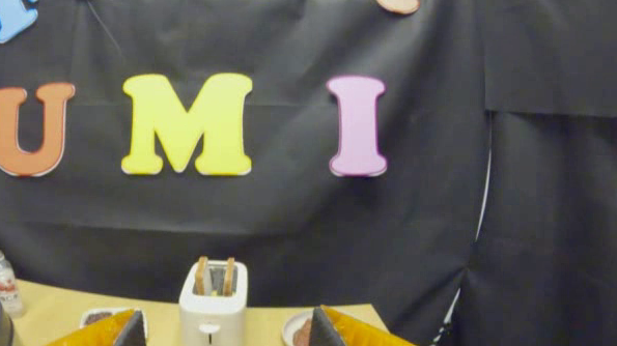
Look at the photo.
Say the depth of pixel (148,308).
I'd estimate 712 millimetres.
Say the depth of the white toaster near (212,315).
I'd estimate 524 millimetres.
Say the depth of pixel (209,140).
I'd estimate 851 millimetres.
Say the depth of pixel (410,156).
I'd estimate 949 millimetres.
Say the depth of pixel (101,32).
I'd estimate 732 millimetres.
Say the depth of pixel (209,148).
I'd estimate 853 millimetres.
